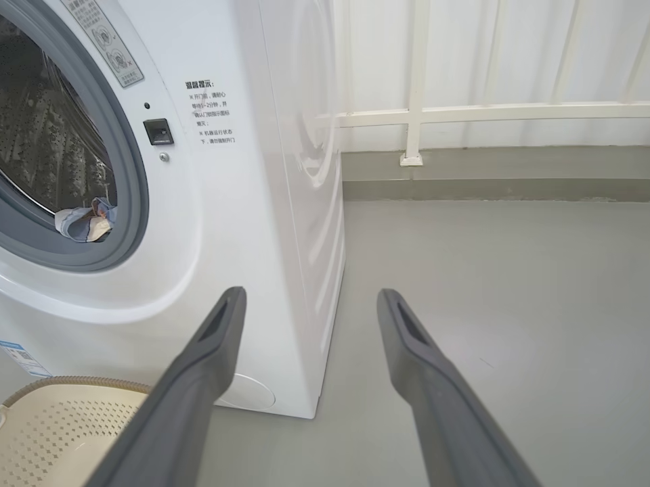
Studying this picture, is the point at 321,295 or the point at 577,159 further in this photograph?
the point at 577,159

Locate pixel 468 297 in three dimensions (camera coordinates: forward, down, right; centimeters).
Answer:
(68.7, 10.8, 28.7)

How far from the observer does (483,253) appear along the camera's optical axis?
78.9 centimetres

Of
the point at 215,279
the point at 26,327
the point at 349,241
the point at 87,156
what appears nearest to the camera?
the point at 215,279

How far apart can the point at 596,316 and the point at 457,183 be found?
1.501 feet

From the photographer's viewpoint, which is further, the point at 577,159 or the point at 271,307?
the point at 577,159

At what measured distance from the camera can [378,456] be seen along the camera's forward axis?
0.467 m

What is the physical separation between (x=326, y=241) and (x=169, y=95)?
335 mm

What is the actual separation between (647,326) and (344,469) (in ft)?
1.947

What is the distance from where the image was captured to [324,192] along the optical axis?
0.502 m

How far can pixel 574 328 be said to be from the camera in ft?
2.029

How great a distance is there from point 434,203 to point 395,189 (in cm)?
11.3

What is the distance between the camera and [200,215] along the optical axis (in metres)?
0.297

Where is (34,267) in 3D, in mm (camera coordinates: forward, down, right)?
(395, 31, -376)

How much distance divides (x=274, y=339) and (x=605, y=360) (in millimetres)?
558

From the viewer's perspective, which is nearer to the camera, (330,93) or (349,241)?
(330,93)

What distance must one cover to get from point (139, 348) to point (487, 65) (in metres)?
1.051

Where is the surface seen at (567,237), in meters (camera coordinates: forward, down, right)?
(0.820, -0.016, 0.577)

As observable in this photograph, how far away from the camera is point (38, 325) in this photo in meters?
0.441

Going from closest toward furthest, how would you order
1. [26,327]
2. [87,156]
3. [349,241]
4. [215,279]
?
[215,279] < [26,327] < [87,156] < [349,241]

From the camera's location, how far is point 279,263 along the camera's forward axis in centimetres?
31.7

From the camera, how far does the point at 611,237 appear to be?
806 mm

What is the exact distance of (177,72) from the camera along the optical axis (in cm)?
22.2
